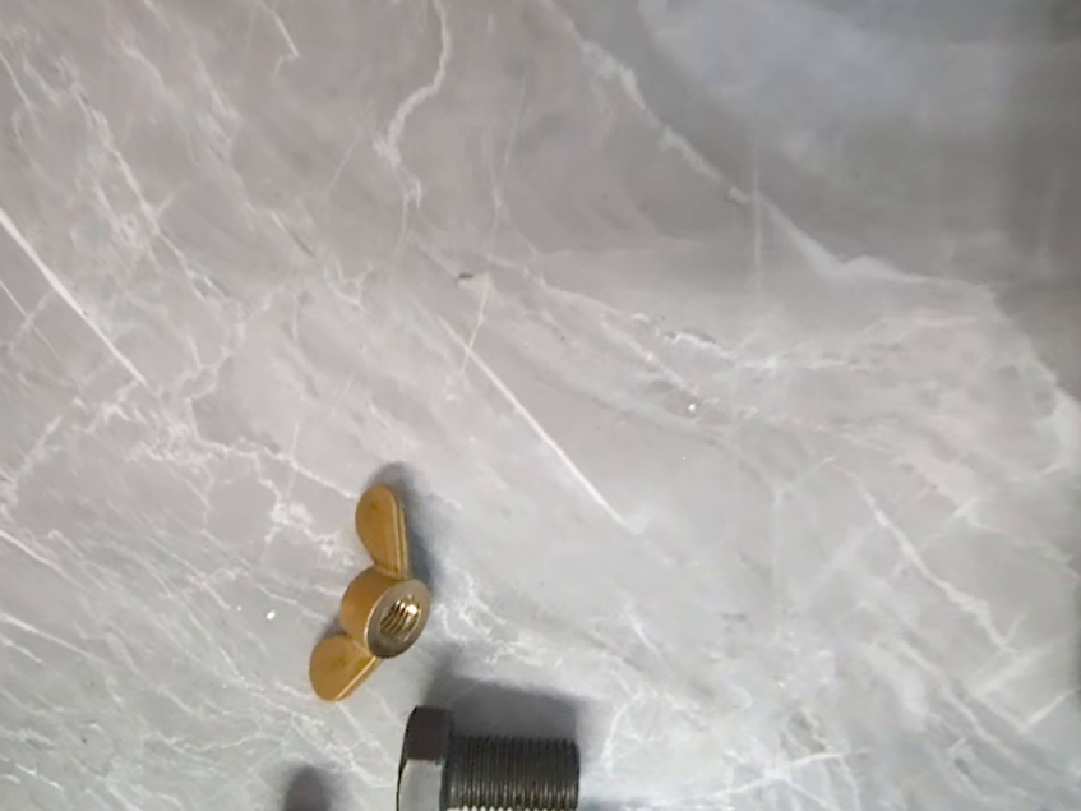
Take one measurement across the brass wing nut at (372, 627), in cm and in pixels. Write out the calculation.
Actual span ~ 4.1 cm
Edge pixels: (353, 693), (406, 516)
Span in the image = sqrt((406 - 353)**2 + (693 - 516)**2) = 185 px
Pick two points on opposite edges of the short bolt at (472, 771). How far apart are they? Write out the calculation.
Actual span ~ 3.9 cm
Edge pixels: (401, 767), (578, 777)
Span in the image = sqrt((578 - 401)**2 + (777 - 767)**2) = 177 px
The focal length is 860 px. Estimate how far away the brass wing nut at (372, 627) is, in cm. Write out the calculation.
Distance = focal length * actual span / span in the image = 860 * 4.1 / 185 = 19.1 cm
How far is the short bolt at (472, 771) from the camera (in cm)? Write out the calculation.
Distance = focal length * actual span / span in the image = 860 * 3.9 / 177 = 18.9 cm
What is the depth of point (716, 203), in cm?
20.9
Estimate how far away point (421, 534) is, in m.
0.212
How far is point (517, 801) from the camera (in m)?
0.192
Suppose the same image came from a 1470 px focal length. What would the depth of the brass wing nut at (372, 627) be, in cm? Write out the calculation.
Distance = focal length * actual span / span in the image = 1470 * 4.1 / 185 = 32.6 cm
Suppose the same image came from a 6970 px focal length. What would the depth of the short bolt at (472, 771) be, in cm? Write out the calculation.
Distance = focal length * actual span / span in the image = 6970 * 3.9 / 177 = 153.6 cm
